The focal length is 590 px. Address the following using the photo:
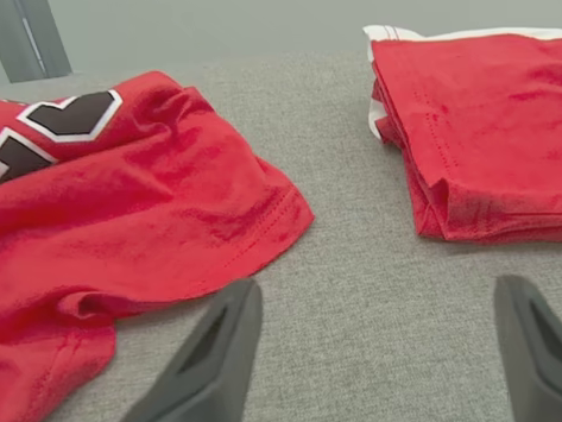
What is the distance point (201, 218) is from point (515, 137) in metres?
0.15

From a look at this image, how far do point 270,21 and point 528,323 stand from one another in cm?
66.5

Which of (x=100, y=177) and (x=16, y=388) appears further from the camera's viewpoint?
(x=100, y=177)

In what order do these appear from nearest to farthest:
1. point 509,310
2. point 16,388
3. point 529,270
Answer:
point 509,310 → point 16,388 → point 529,270

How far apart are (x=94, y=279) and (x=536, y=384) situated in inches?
7.03

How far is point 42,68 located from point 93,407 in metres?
0.59

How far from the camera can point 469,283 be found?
235mm

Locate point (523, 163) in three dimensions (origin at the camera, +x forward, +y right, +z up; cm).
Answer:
(25.6, 11.0, 2.2)

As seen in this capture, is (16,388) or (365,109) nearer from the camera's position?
(16,388)

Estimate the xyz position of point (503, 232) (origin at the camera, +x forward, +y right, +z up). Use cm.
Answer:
(24.8, 9.7, -0.9)

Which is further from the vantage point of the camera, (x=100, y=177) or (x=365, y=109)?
(x=365, y=109)

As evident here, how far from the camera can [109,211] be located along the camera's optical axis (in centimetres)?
26.6

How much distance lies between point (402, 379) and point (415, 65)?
0.555ft

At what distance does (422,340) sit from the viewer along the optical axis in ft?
0.70

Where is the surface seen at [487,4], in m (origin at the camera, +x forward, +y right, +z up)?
(0.724, 0.260, 0.260)

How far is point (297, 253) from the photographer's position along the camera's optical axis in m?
0.25

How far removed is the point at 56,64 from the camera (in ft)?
2.33

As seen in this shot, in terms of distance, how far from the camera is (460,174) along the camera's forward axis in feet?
0.83

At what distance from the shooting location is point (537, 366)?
0.08 m

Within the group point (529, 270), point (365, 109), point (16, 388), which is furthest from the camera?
point (365, 109)

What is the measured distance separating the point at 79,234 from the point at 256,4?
51.6cm

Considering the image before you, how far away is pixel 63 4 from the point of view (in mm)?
675

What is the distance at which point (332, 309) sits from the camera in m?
0.23
